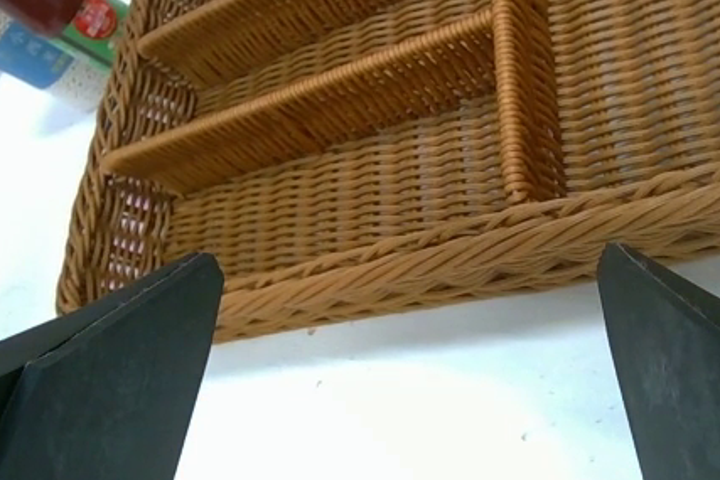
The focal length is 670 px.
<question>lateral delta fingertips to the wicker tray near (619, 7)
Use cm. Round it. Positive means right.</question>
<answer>9</answer>
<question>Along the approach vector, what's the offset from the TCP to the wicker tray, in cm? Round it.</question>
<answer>17</answer>
